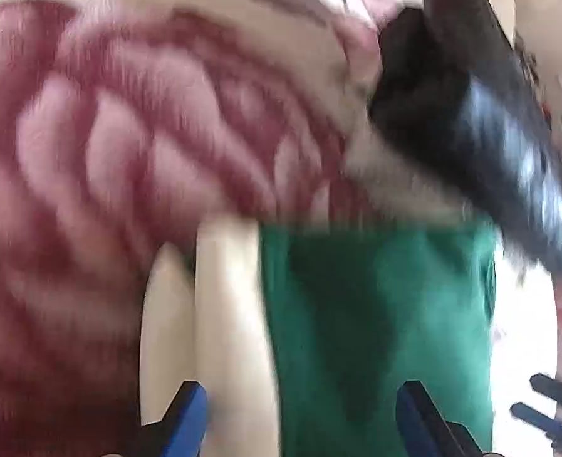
Q1. Which object, the point at 396,328 or the point at 180,5, has more distance to the camera?
A) the point at 396,328 B) the point at 180,5
A1. B) the point at 180,5

Q2. I want to know how far the point at 122,285 is from the camera.
A) 0.333 m B) 0.164 m C) 0.676 m
A2. B) 0.164 m

Q3. For this image, determine the depth of the point at 236,62.
A) 0.572 m B) 0.269 m C) 2.587 m D) 1.216 m
A3. B) 0.269 m

